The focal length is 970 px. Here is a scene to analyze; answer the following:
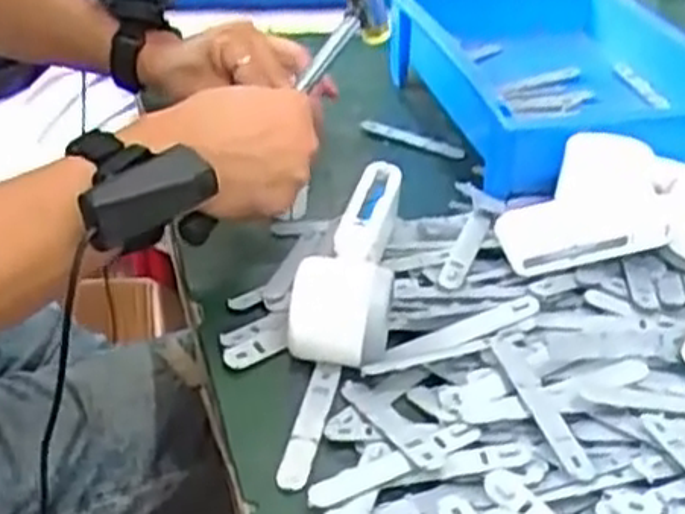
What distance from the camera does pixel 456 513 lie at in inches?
17.47

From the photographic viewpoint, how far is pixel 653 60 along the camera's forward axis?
0.864 m

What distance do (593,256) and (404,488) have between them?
21.7cm

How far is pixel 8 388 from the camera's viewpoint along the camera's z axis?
2.275ft

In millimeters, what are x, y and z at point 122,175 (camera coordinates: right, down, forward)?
(-117, -43, 513)

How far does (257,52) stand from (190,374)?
26.3 centimetres

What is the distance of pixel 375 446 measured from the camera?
1.604 ft

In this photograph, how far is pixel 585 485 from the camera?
46.2 centimetres

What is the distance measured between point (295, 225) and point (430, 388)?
201 mm

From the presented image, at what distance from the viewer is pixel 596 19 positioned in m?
0.946

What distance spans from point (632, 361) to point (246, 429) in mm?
211

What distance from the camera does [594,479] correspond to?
0.463m

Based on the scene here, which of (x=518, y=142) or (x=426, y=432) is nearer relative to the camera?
(x=426, y=432)

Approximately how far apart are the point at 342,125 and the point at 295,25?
0.996ft

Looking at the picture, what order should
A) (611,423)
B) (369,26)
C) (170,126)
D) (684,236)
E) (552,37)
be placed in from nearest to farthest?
1. (611,423)
2. (170,126)
3. (684,236)
4. (369,26)
5. (552,37)

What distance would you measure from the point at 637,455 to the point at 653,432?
0.049 ft

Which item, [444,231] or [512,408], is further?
[444,231]

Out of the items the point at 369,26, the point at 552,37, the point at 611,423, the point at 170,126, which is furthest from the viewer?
the point at 552,37

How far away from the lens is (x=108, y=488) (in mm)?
650

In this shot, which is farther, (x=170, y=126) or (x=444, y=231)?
(x=444, y=231)

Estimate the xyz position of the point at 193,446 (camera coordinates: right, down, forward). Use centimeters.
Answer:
(-10.3, 13.1, 66.8)

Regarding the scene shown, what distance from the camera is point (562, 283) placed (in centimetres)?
59.5

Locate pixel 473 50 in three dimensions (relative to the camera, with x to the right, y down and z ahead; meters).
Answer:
(0.125, -0.197, 0.928)
